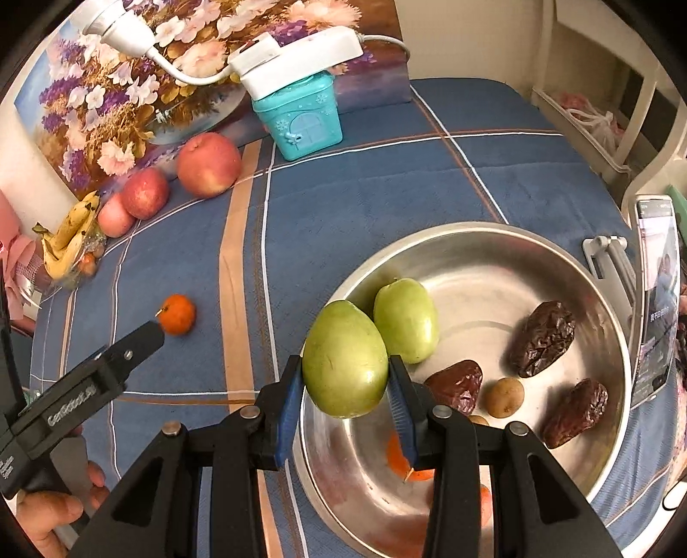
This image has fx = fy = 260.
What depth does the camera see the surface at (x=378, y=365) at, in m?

0.104 meters.

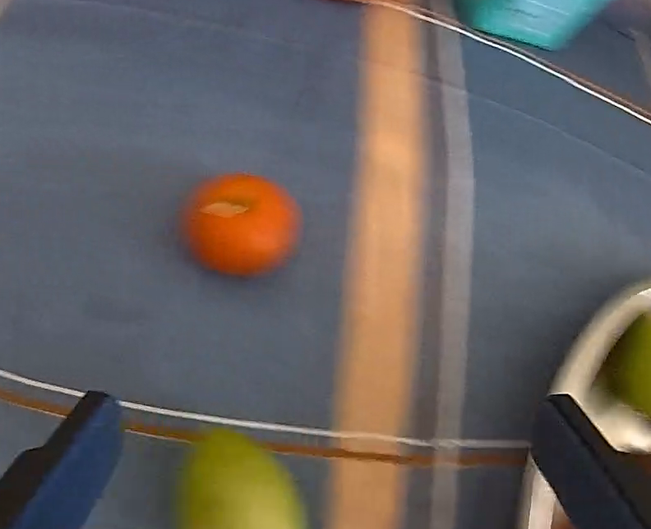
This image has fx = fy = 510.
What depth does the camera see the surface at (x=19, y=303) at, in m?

0.165 meters.

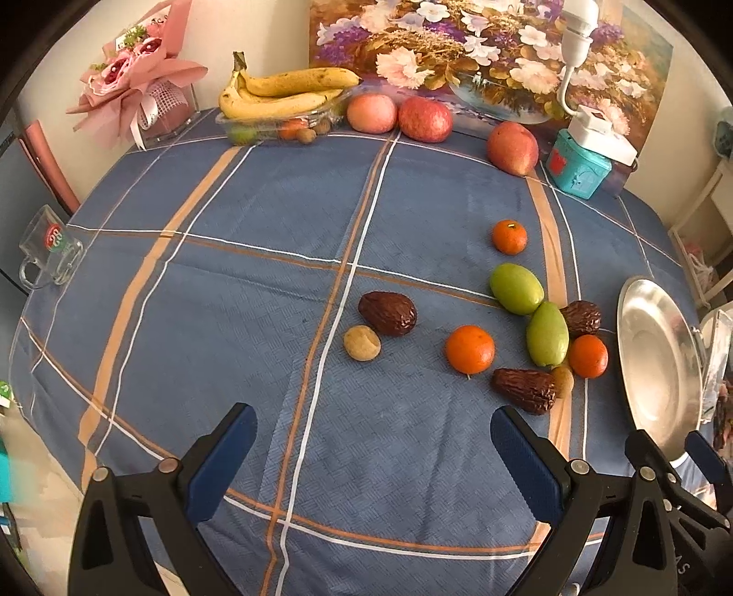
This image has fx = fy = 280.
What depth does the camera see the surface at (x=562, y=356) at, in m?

0.193 meters.

